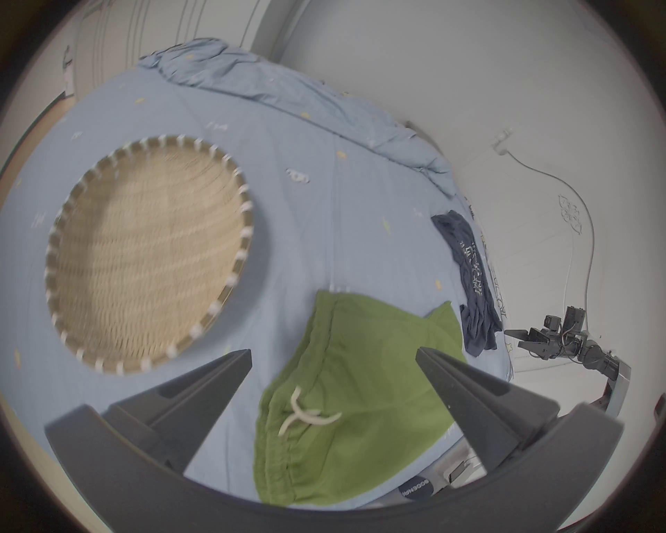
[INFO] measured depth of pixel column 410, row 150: 0.47 metres.
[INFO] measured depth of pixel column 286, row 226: 0.23 metres.
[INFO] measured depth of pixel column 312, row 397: 0.16 metres.
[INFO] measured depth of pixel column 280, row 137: 0.26 metres.
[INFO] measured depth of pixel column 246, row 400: 0.16 metres.
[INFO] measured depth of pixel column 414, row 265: 0.33 metres.
